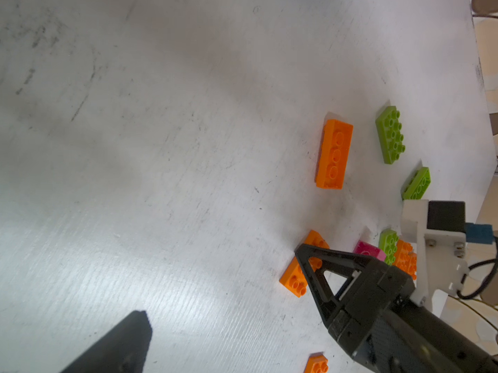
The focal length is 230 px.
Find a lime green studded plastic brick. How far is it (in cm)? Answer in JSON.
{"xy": [387, 123], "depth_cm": 28.0}
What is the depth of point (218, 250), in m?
0.194
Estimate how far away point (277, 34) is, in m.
0.186
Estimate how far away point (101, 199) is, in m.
0.140
